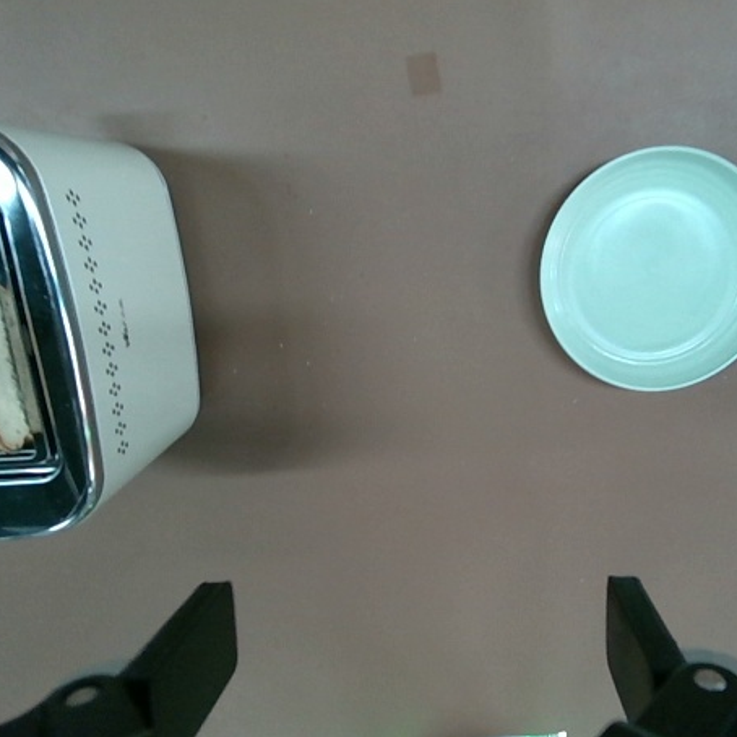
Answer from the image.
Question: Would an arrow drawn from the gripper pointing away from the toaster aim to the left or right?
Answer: Right.

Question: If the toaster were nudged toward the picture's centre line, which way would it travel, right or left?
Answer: Right.

